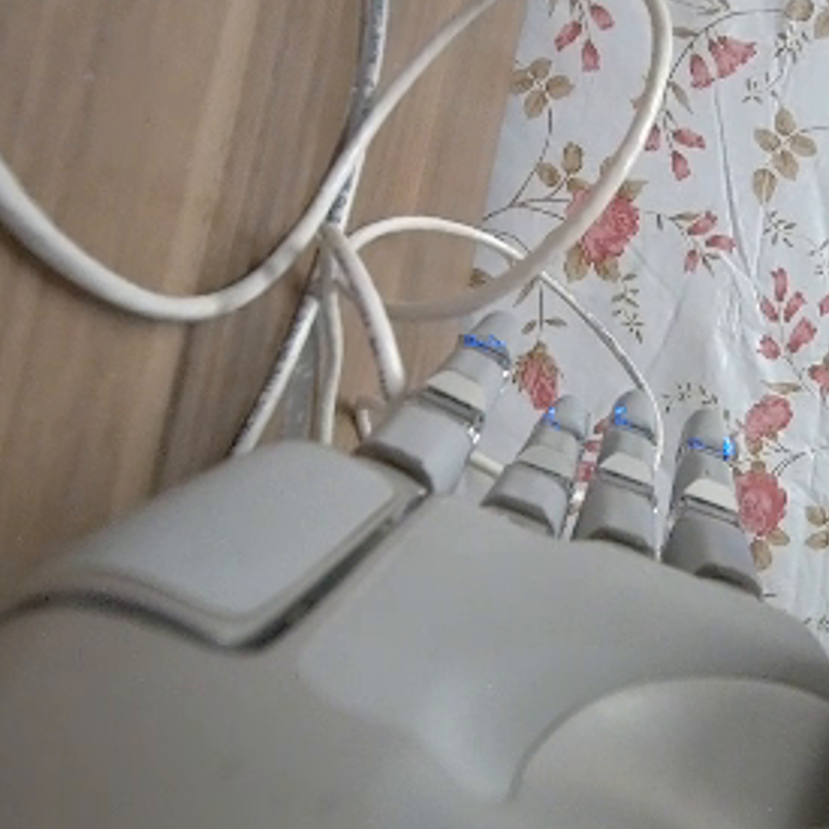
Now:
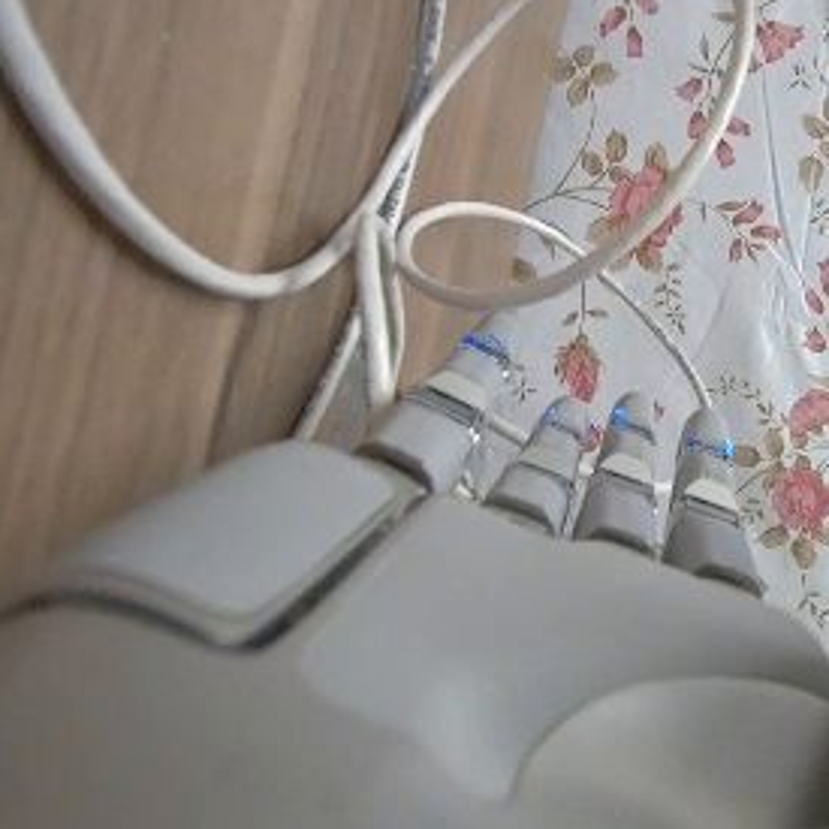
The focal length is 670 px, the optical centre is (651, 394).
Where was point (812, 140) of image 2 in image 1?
[764, 152]
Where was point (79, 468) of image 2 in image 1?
[7, 488]
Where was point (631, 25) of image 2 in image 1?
[587, 39]
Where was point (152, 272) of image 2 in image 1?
[80, 300]
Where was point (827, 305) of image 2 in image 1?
[781, 314]
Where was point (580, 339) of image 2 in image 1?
[538, 347]
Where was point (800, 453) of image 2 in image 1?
[754, 458]
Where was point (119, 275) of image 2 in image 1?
[46, 304]
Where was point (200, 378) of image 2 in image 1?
[132, 398]
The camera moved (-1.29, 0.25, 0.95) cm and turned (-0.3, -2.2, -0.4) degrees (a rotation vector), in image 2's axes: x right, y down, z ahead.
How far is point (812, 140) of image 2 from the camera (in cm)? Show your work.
In image 1: (764, 152)
Lens distortion: small, but non-square pixels can throw off triangulation
Depth: about 52.4 cm
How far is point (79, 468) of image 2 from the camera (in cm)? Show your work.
In image 1: (7, 488)
Lens distortion: small
Corrected for the turn = (7, 488) rotated by (0.3, 2.2, 0.4) degrees = (55, 477)
Shift in x = 55 - 79 = -24 px
Pixels from centre = 55 - 651 = -596 px
Depth = (focal length * move right - pixels from centre * move ahead) / shift = (670 * (-1.29) - (-596) * 0.95) / (-24) = (-864.3 - (-566.2)) / (-24) = -298.1 / (-24) = 12.4 cm
